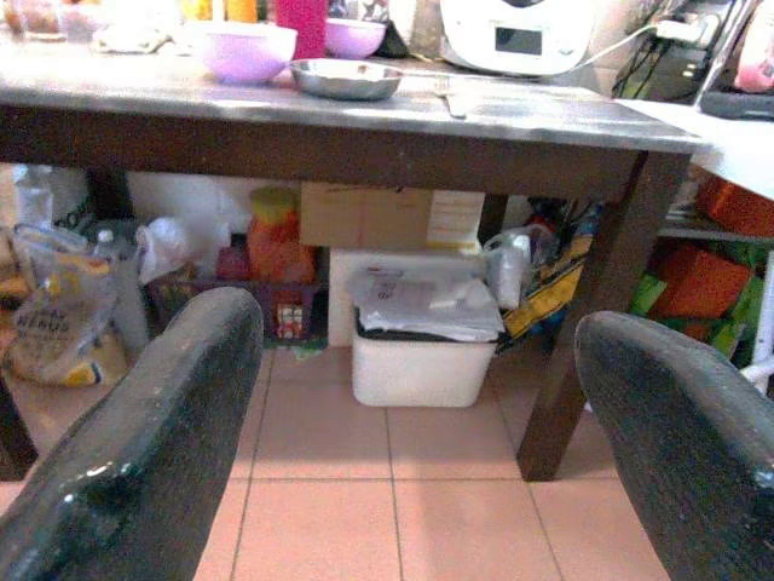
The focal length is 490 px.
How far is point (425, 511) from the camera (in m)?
0.931
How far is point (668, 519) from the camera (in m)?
0.074
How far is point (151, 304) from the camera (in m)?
1.249
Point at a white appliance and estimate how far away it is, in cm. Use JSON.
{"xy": [532, 29], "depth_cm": 93.3}
